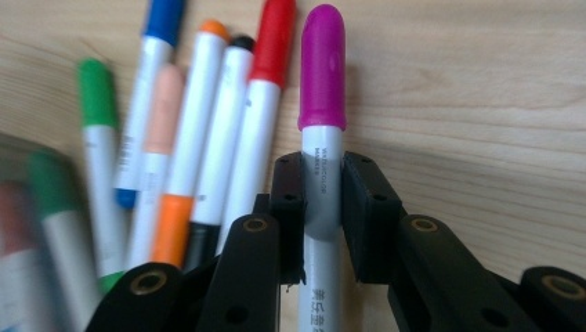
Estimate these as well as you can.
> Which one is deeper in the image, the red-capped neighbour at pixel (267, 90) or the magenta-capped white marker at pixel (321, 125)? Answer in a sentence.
Seen from the camera, of the magenta-capped white marker at pixel (321, 125) and the red-capped neighbour at pixel (267, 90) the further one is the red-capped neighbour.
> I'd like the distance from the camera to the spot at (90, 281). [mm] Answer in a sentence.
The range from the camera to the spot at (90, 281) is 149mm.
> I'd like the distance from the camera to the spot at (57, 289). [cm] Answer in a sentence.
The z-distance from the camera to the spot at (57, 289) is 15.2cm.
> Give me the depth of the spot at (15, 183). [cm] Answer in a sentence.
The spot at (15, 183) appears at a camera distance of 16.7cm.
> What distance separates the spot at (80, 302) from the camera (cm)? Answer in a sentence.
The distance from the camera to the spot at (80, 302) is 14.6cm.
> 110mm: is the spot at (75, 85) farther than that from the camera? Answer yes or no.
Yes
